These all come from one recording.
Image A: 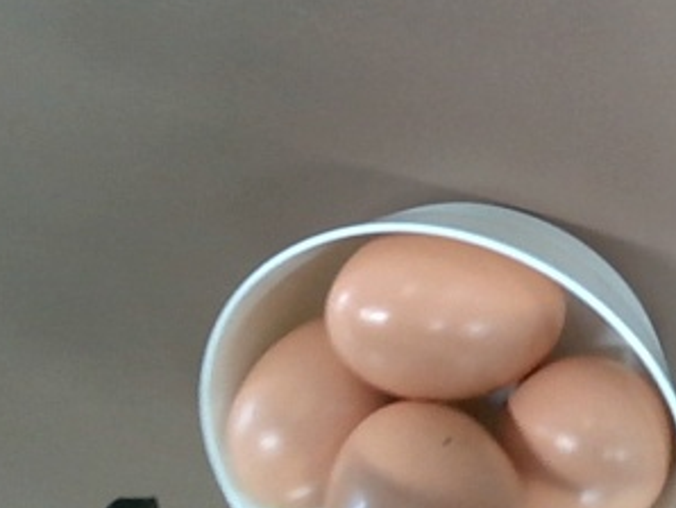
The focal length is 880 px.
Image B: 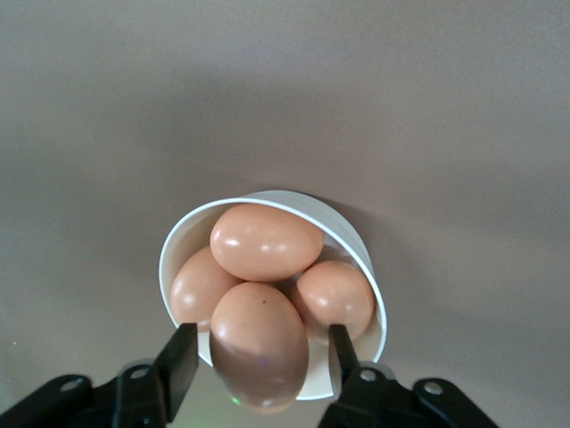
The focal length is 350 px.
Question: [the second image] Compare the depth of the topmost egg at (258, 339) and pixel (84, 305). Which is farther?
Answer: Pixel (84, 305) sits farther back.

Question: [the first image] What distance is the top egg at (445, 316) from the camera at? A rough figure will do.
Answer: Roughly 185 millimetres.

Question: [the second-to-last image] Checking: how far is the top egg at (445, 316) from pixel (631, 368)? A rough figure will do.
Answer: About 47 millimetres.

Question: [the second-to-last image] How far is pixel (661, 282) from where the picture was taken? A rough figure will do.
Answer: Its depth is about 207 millimetres.

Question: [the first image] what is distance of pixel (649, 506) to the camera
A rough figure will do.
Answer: Close to 196 millimetres.

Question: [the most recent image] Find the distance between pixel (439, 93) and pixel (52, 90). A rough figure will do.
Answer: Around 226 millimetres.

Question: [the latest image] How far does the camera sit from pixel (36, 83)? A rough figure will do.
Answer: Somewhere near 218 millimetres.

